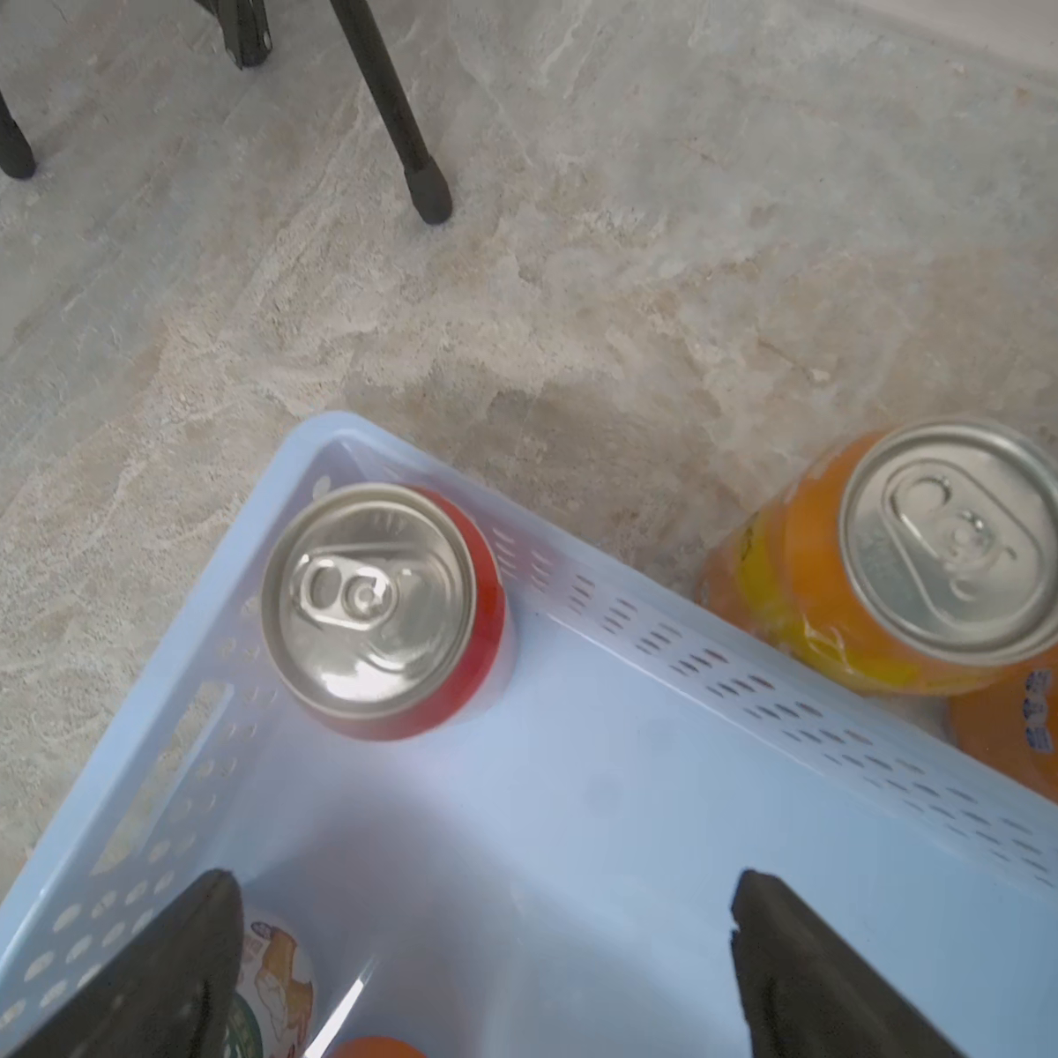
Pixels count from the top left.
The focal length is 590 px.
What gripper opening do I need for the red aluminium can at (390, 637)? Tell me briefly.
I'd estimate 6.0cm.
